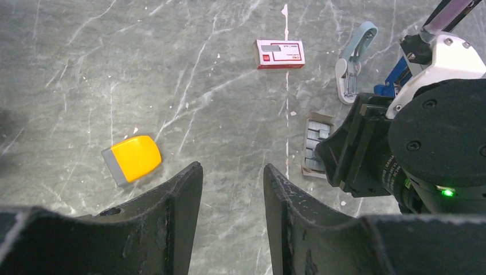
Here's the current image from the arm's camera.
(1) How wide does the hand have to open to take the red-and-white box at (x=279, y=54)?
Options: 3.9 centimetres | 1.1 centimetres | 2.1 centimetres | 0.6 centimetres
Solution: 3.9 centimetres
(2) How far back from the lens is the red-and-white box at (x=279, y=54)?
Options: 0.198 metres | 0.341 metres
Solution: 0.341 metres
